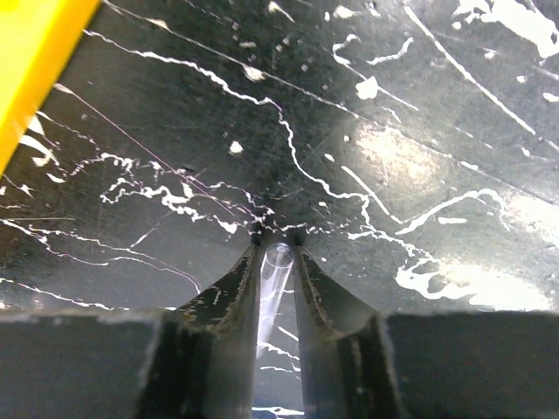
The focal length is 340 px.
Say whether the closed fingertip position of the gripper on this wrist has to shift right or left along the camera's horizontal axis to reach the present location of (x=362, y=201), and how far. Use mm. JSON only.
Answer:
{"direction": "right", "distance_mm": 32}

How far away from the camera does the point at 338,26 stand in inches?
3.86

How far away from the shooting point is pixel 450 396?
3.0cm

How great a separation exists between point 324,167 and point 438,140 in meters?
0.04

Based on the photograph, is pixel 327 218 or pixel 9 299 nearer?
pixel 327 218

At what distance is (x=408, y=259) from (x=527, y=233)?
0.157ft

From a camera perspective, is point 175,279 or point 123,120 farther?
point 175,279

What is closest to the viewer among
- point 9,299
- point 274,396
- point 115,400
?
point 115,400

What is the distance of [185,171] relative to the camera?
0.426 feet

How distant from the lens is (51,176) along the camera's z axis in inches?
5.30

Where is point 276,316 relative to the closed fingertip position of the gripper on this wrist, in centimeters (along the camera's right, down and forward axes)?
(-0.2, 3.4, 2.9)

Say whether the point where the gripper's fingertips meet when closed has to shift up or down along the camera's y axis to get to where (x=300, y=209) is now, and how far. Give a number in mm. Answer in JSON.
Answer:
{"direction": "up", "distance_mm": 21}

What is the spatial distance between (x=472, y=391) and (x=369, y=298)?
0.14 metres

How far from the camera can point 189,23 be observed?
0.327 ft

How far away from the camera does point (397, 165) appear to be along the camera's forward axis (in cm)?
12.3

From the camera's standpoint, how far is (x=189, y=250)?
15.4cm

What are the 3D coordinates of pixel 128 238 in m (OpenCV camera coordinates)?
(-0.069, 0.011, 0.152)

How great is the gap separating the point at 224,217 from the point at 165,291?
0.196 feet

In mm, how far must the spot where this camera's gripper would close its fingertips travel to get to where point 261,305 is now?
37

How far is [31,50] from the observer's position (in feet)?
0.31

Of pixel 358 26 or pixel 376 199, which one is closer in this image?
pixel 358 26

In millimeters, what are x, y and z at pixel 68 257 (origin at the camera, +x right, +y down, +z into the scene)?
(-102, 21, 162)

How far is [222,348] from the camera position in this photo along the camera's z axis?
0.06m

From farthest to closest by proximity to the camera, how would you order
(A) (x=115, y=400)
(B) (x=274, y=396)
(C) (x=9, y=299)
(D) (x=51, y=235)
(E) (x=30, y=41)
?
(B) (x=274, y=396) > (C) (x=9, y=299) > (D) (x=51, y=235) > (E) (x=30, y=41) > (A) (x=115, y=400)

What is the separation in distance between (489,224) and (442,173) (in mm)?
34

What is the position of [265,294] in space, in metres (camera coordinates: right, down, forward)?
(-0.009, 0.040, 0.167)
